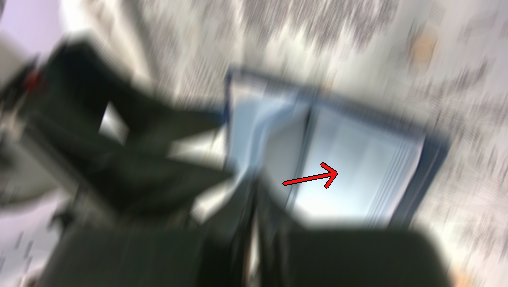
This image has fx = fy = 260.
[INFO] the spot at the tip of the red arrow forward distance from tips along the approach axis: 0.02 meters.
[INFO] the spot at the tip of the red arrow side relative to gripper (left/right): Right.
